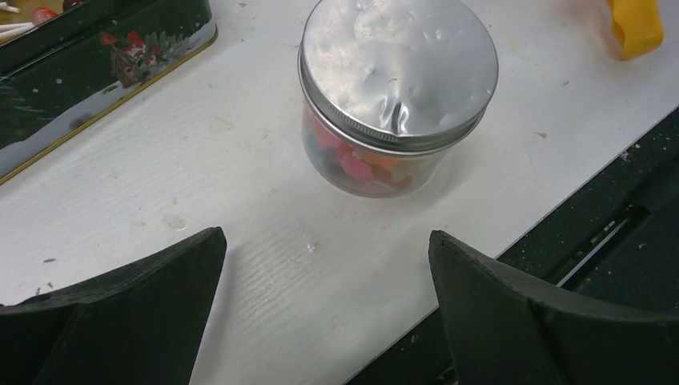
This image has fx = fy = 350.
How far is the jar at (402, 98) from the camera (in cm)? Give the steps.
Real size ≈ 7.4 cm
Opposite edges: (304, 98), (490, 98)
Apparent size = 490 - 304 = 186 px
Distance from the camera = focal length × real size / apparent size = 350 × 7.4 / 186 = 13.9 cm
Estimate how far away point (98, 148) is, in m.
0.183
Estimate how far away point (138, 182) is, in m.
0.178
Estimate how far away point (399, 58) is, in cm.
14.0
